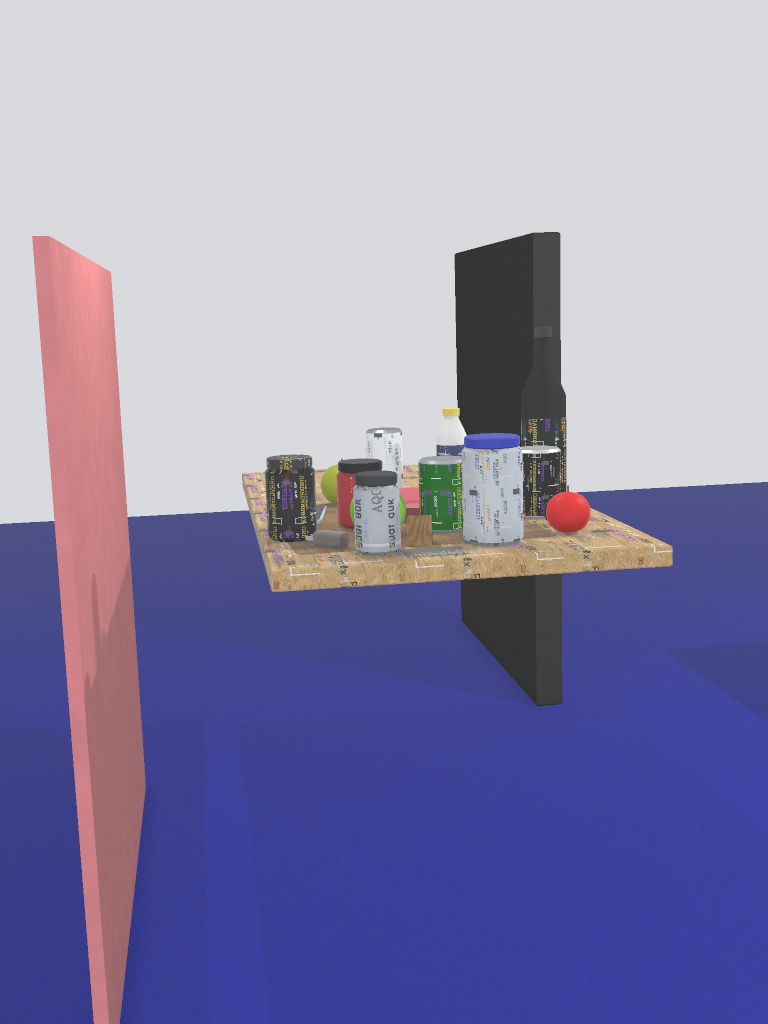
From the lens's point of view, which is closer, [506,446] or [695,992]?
[506,446]

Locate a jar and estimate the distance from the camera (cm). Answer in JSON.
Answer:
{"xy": [377, 513], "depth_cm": 158.4}

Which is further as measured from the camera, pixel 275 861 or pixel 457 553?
pixel 275 861

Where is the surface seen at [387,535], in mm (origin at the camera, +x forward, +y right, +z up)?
(1593, 5, -32)

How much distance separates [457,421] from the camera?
6.821ft

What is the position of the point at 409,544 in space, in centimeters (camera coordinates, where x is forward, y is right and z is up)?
(165.9, 3.7, -4.7)

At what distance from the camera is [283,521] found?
5.604 feet

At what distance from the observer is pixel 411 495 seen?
6.683 feet

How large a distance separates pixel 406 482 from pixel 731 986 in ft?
3.489

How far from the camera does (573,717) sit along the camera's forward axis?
9.735 feet

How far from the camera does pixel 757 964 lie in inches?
72.05

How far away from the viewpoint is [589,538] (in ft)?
5.508

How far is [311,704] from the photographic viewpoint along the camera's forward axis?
3128mm

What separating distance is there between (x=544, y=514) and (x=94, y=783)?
0.767m

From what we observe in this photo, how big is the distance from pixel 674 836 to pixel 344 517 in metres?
1.013

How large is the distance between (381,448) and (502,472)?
0.518 metres

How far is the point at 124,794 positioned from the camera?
2.033 metres

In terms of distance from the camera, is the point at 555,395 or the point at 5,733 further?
the point at 5,733
